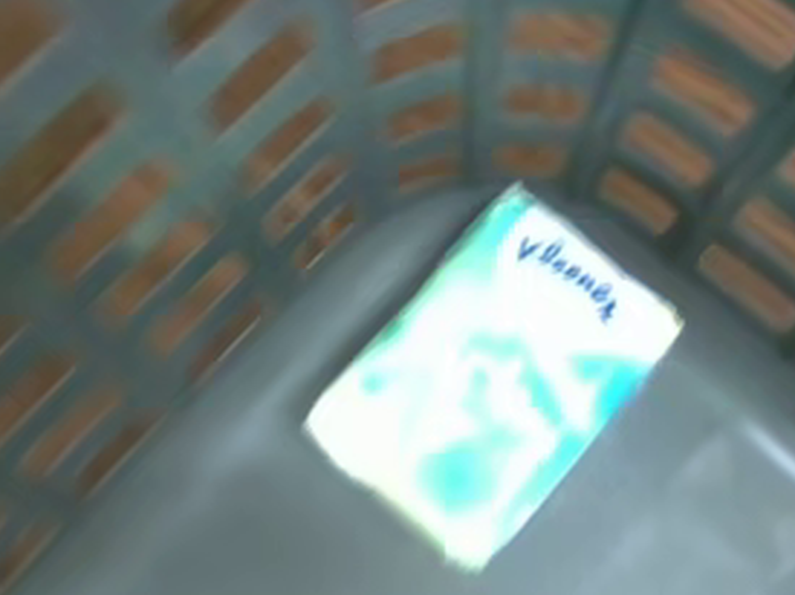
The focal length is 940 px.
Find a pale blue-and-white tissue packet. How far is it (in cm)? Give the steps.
Position in the image: (495, 379)
Endpoints: (386, 502), (601, 252)
Apparent span = √((601 - 386)² + (502 - 252)²) = 330 px
Actual span ≈ 7.6 cm
Depth = focal length × actual span / apparent span = 940 × 7.6 / 330 = 21.6 cm
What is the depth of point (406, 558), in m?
0.233
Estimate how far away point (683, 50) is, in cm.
16.9
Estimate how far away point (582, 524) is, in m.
0.231
